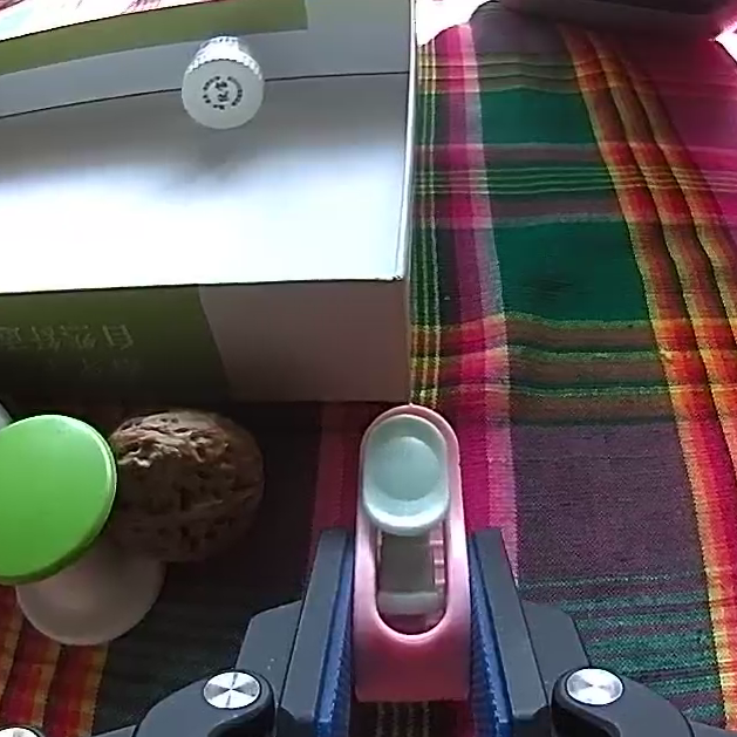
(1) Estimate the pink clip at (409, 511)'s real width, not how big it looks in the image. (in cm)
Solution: approx. 1.8 cm
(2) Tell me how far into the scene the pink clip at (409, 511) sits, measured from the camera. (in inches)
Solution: approx. 4.5 in
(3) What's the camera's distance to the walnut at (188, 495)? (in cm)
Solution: approx. 11.8 cm
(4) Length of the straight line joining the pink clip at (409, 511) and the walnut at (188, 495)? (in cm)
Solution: approx. 3.8 cm
